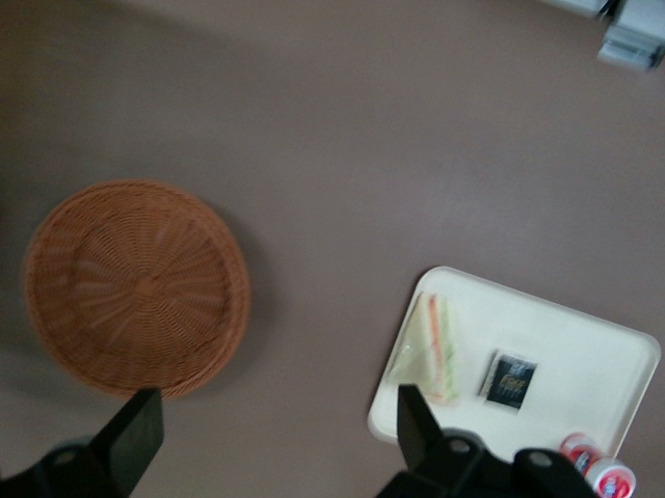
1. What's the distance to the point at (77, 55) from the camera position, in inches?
around 21.3in
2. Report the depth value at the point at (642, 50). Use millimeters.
around 548mm
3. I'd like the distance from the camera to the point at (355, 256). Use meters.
around 0.574m
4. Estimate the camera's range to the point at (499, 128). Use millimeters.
around 559mm
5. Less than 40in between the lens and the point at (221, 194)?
yes
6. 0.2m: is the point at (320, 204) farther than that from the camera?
yes
